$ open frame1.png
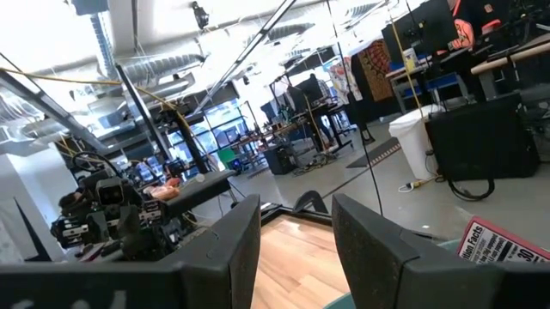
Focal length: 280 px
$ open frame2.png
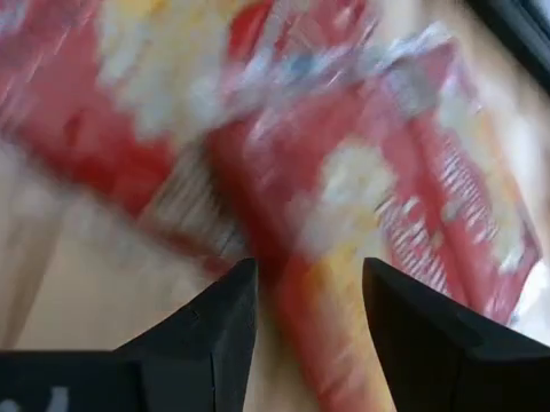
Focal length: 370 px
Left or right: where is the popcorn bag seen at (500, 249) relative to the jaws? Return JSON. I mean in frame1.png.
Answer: {"result": "right"}
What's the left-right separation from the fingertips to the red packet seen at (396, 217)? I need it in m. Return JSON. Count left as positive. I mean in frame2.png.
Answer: {"left_m": -0.036}
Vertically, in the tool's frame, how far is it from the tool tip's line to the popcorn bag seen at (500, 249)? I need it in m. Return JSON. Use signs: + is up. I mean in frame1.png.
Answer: {"up_m": -0.083}
